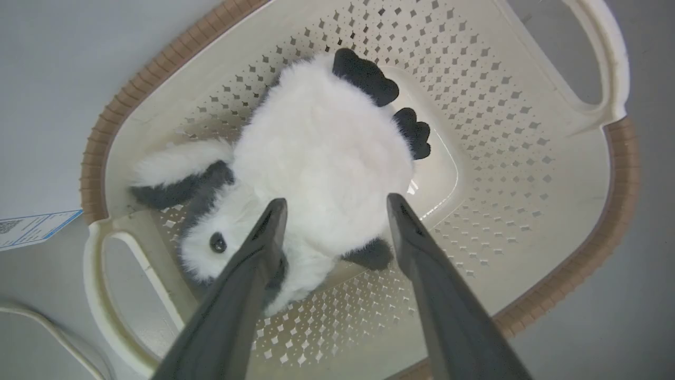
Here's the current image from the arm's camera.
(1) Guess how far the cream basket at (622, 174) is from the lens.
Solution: 138 mm
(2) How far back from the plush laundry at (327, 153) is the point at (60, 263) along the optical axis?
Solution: 168 mm
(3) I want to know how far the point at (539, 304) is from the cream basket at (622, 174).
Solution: 87 mm
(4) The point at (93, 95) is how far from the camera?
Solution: 166 mm
